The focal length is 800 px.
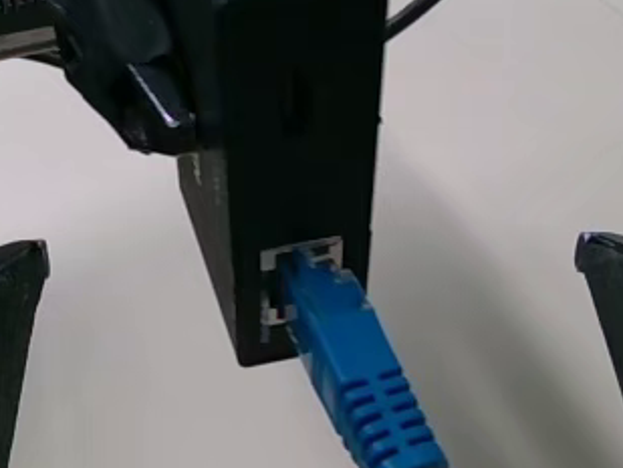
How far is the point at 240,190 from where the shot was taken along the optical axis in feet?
0.372

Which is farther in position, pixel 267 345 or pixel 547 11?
pixel 547 11

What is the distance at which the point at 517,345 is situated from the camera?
0.312m

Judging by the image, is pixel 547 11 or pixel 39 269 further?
pixel 547 11

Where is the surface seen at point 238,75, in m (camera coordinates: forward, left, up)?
(0.102, 0.009, 0.021)

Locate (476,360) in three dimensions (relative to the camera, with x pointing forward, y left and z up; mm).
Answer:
(312, -62, -47)

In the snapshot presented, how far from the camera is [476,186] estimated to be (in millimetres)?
373

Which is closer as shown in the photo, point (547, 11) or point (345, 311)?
point (345, 311)

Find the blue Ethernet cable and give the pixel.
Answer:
[376, 402]

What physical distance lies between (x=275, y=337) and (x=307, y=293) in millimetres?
17

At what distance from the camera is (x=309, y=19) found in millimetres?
101

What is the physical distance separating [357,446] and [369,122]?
4.4 cm

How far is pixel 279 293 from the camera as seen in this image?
126 mm

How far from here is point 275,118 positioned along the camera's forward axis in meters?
0.108

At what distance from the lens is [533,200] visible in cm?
36.0

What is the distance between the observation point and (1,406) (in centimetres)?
8.2

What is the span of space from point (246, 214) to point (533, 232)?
0.254m

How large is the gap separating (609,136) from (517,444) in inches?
6.40

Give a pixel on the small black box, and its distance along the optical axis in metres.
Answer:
[275, 91], 0.105 metres
